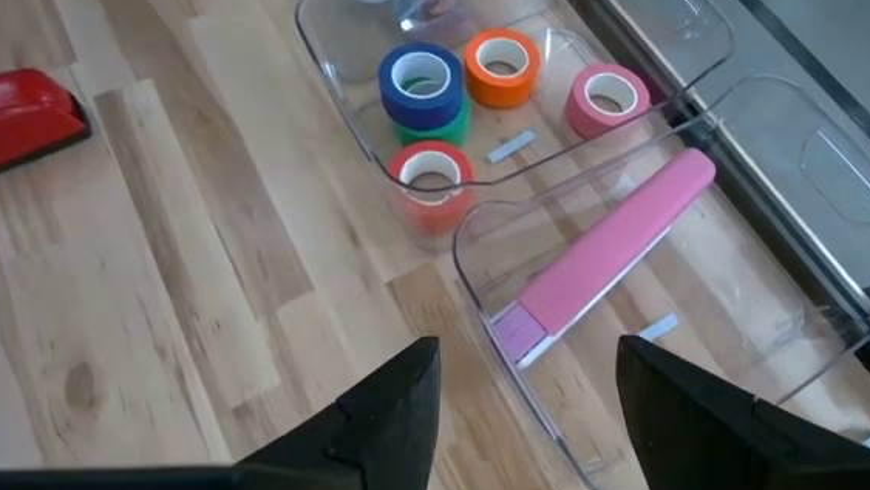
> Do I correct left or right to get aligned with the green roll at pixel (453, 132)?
left
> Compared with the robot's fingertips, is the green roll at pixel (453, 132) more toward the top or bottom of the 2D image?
top
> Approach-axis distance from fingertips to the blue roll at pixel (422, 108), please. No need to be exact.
28 cm
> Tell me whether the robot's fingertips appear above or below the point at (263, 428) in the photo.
above
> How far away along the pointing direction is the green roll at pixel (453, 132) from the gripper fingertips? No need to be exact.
30 cm
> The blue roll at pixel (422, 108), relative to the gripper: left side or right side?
left
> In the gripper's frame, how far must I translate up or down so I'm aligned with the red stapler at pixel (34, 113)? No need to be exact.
up: 4 cm
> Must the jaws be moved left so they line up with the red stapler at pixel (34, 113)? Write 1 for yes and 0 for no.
1
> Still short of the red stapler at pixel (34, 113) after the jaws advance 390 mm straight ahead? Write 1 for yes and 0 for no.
0
